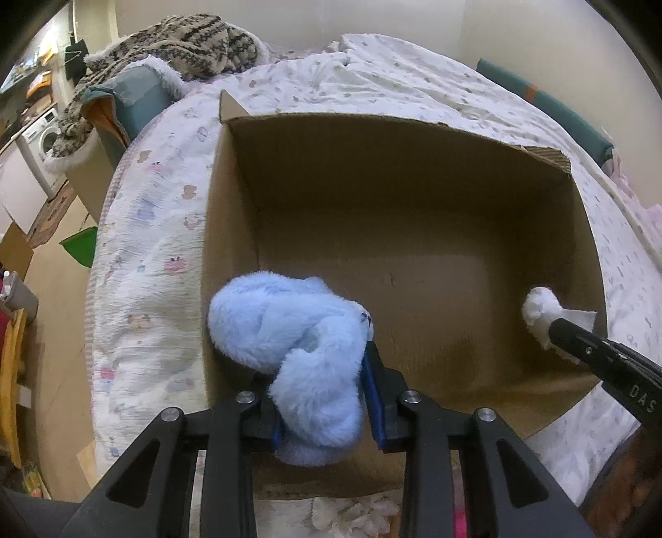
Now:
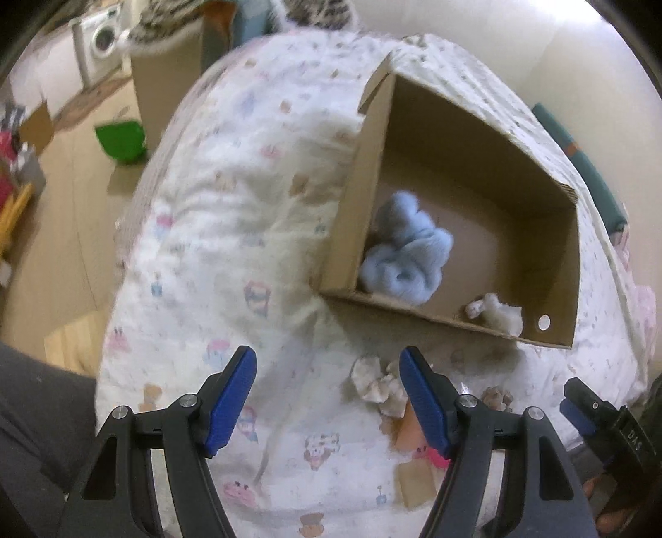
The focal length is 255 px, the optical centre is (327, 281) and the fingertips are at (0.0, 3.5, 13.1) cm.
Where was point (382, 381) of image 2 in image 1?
[346, 517]
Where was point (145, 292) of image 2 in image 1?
[108, 455]
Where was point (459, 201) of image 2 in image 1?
[419, 234]
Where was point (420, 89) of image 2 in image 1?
[278, 121]
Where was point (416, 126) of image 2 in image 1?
[306, 171]
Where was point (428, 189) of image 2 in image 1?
[371, 240]
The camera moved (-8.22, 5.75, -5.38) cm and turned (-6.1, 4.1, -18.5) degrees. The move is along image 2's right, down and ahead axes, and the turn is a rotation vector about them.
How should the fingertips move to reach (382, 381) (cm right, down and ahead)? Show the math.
Same point in image 1: (346, 517)
Lens distortion: too large to triangulate
Depth ≈ 17.8 cm
Right of the camera ≈ 4.1 cm
Down from the camera ≈ 7.5 cm
From the fingertips = (right, down, depth) − fingertips = (4.1, 7.5, 17.8) − (0.0, 3.5, 13.1) = (4.1, 4.0, 4.7) cm
Would the fingertips close on that exact spot? no
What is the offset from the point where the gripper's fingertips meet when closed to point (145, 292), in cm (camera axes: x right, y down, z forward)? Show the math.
Same point in image 1: (108, 455)
Lens distortion: too large to triangulate
Depth ≈ 16.2 cm
Right of the camera ≈ -14.2 cm
Down from the camera ≈ 0.8 cm
From the fingertips = (right, down, depth) − fingertips = (-14.2, 0.8, 16.2) − (0.0, 3.5, 13.1) = (-14.2, -2.7, 3.1) cm
Would the fingertips close on that exact spot? no
